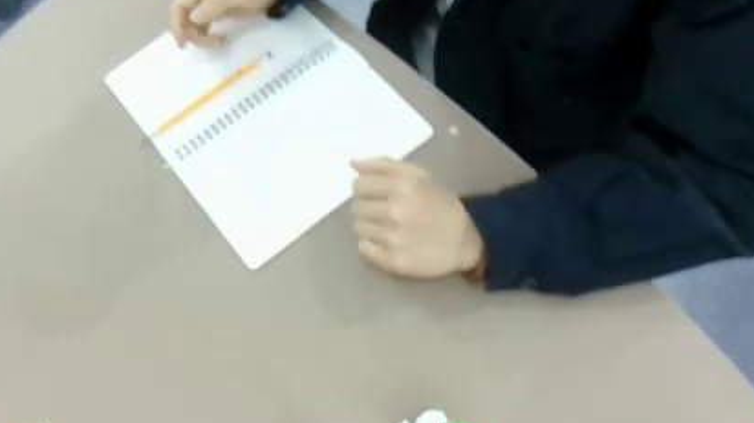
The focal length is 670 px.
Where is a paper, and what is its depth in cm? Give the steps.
Position in the image: (260, 119)
Edges: (178, 175), (347, 45)
Size in the image = √((347 - 178)² + (175 - 45)²) = 213 px
Real size ≈ 20.8 cm
Distance = focal length × real size / size in the image = 670 × 20.8 / 213 = 65.4 cm
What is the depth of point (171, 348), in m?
0.569
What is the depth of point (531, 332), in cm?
52.6
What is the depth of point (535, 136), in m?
0.645
